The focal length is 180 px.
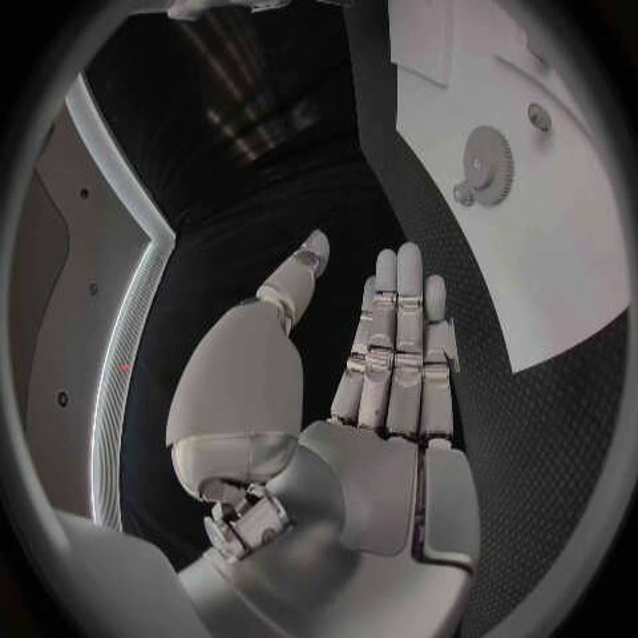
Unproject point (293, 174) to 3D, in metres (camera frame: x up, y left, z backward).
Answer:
(0.926, 0.229, -1.262)

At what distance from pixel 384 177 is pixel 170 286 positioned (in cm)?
166.1

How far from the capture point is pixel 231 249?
1133mm

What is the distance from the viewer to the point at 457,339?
0.764 feet

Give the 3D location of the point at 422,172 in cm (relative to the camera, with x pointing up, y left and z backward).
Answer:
(19.5, -16.5, -23.5)

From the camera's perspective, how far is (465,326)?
0.681ft

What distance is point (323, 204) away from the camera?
3.490ft

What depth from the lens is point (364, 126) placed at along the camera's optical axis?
45.4cm

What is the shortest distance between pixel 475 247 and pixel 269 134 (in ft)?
5.016

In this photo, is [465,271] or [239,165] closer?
[465,271]

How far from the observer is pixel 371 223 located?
0.925m

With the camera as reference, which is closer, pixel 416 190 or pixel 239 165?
pixel 416 190

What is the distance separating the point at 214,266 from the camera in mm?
1122

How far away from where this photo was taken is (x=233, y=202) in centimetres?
138.6

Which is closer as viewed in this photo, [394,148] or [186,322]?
[394,148]

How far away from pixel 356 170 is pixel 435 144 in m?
1.160

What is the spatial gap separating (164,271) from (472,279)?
210.7 centimetres
